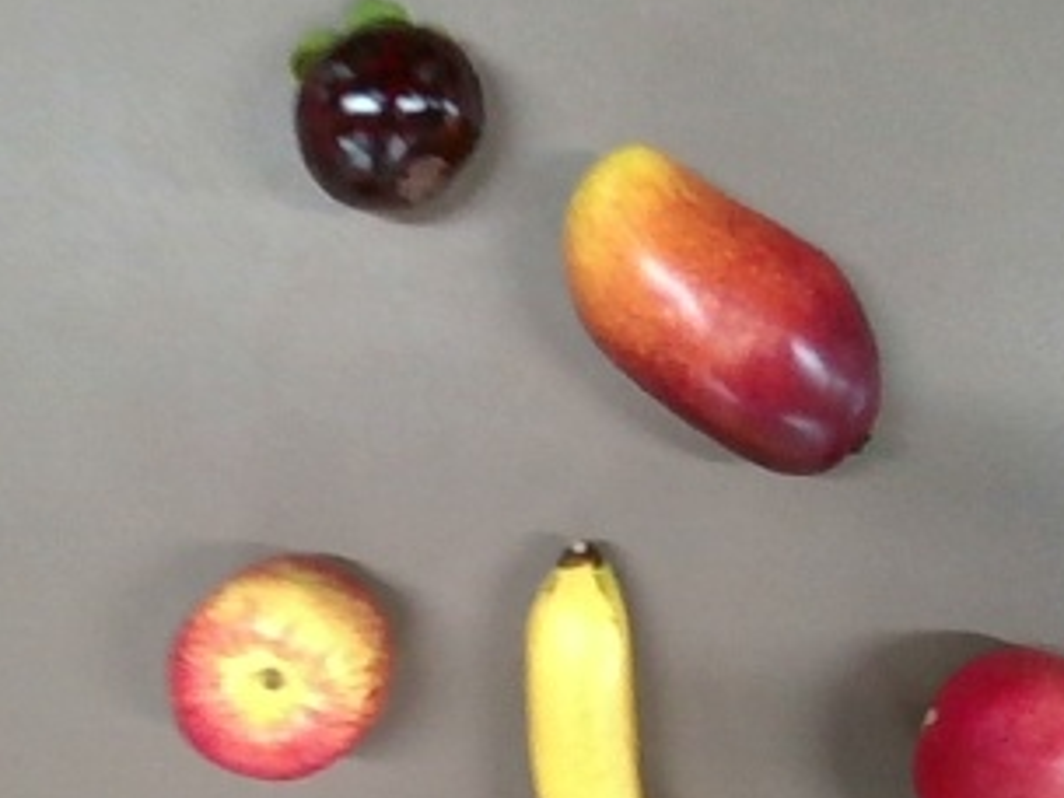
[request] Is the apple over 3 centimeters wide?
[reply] yes
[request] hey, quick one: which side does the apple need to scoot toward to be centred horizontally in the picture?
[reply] right
